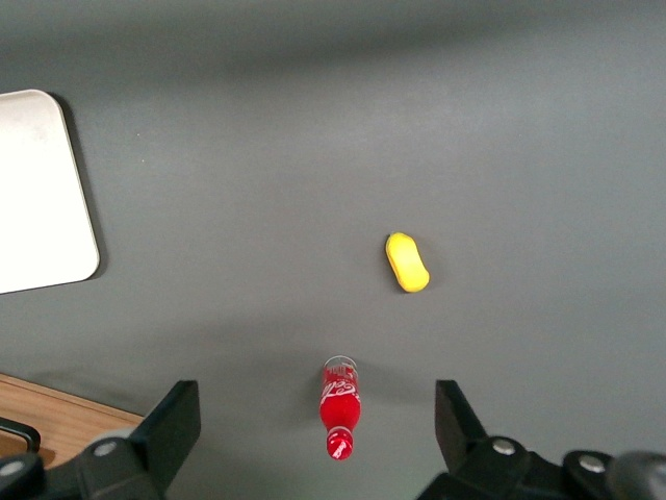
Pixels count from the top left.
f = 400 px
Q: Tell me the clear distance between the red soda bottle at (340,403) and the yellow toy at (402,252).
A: Roughly 5.3 inches.
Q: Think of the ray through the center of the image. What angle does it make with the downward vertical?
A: Roughly 8 degrees.
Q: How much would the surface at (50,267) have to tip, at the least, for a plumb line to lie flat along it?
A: Roughly 89 degrees.
